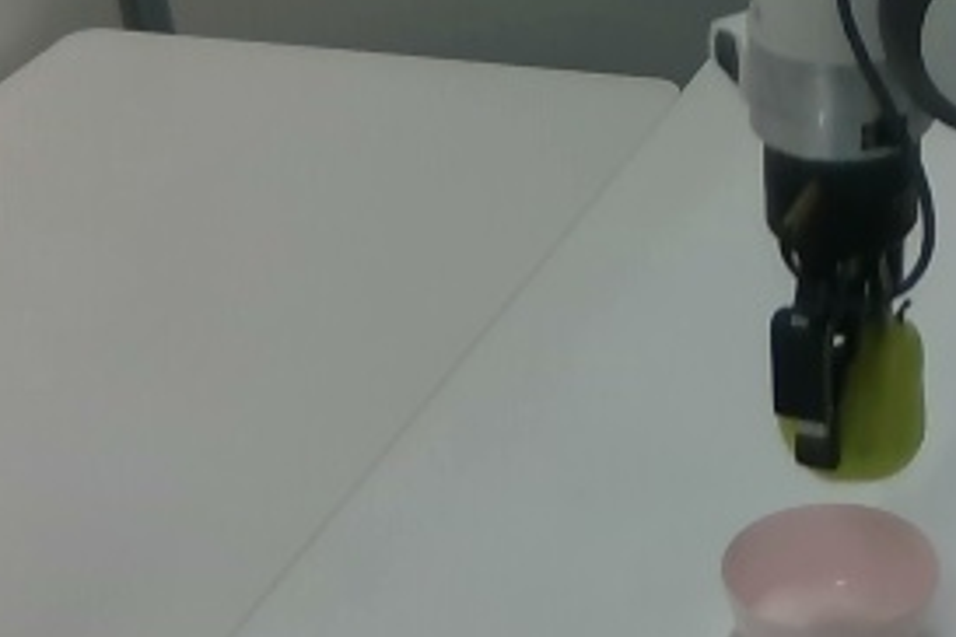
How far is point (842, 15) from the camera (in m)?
0.92
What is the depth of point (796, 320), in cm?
99.6
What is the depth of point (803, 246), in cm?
100.4
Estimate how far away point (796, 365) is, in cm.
100.8
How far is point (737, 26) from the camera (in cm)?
99.6
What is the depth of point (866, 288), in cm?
102.7
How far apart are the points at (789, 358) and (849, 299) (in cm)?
4.6
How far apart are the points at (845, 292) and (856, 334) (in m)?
0.02
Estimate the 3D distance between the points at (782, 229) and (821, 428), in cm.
10.3
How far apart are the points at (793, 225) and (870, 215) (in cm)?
3.7
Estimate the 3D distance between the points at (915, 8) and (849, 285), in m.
0.21
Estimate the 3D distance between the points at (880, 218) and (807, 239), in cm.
3.6
